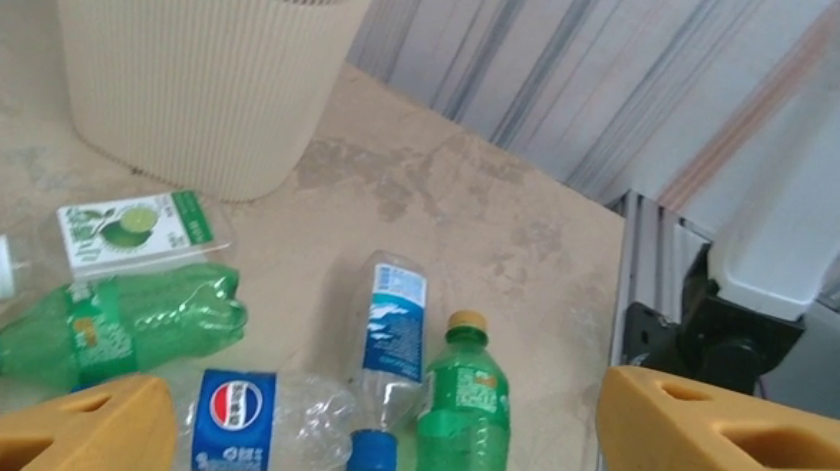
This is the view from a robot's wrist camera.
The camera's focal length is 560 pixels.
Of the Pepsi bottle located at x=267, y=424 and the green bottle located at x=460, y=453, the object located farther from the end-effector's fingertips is the green bottle.
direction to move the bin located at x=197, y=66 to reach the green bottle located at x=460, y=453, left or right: right
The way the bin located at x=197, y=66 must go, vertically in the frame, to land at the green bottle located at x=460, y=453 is down.
